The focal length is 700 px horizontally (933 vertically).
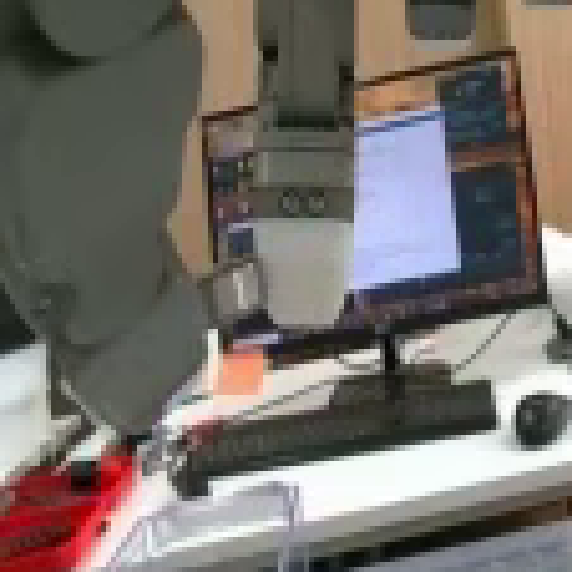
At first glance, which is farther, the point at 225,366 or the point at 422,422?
the point at 225,366

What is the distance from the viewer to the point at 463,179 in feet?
3.544

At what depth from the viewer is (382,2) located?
2703mm

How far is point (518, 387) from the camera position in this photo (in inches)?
39.89

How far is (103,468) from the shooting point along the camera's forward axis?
992mm

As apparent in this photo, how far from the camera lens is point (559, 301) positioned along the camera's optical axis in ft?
3.677

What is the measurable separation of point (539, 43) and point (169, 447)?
1.946m

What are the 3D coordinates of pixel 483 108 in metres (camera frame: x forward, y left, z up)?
(1.077, -0.317, 0.215)

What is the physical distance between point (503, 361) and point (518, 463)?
0.404 meters

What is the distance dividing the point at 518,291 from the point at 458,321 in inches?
4.03

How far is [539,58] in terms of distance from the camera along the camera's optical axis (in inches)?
96.45

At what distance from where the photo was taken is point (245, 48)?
2.757m

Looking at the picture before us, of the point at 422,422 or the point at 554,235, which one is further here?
the point at 554,235

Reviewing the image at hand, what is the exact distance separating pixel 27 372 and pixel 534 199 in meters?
0.930

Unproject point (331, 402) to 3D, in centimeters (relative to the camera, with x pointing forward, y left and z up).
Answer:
(111.6, -7.5, -13.9)

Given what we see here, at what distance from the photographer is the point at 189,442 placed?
111.3cm

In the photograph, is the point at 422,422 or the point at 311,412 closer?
the point at 422,422

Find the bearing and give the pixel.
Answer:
(235,291)
